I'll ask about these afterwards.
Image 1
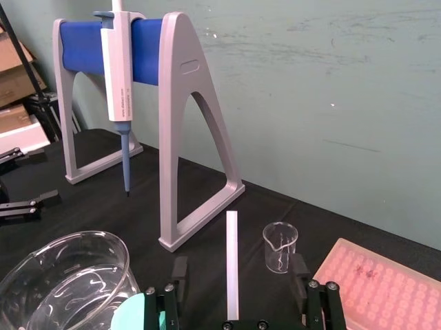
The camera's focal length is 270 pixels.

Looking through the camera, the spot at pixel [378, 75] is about 50.5 cm away.
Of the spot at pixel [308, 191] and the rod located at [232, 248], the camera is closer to the rod located at [232, 248].
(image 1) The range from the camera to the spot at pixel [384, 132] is 54.9 cm.
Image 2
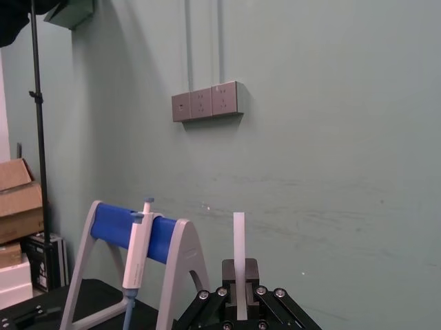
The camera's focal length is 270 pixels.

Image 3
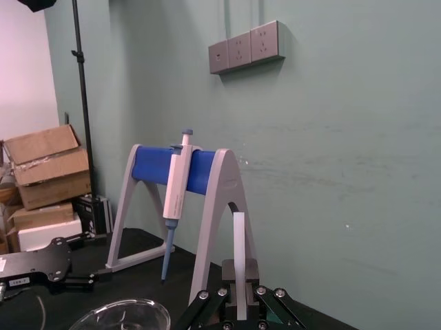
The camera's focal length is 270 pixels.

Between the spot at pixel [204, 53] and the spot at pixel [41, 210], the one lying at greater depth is the spot at pixel [41, 210].
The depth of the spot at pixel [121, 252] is 69.7 cm.
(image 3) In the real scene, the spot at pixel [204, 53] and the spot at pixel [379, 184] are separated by 68.3 cm, point to point.
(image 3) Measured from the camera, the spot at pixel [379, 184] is 59.7 cm away.
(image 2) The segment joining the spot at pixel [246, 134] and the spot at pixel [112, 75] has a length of 75.2 cm.
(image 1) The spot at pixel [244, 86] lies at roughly 71.4 cm from the camera.
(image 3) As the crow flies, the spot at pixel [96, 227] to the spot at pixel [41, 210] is 66.1 cm.
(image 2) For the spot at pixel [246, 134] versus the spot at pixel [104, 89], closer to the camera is the spot at pixel [246, 134].
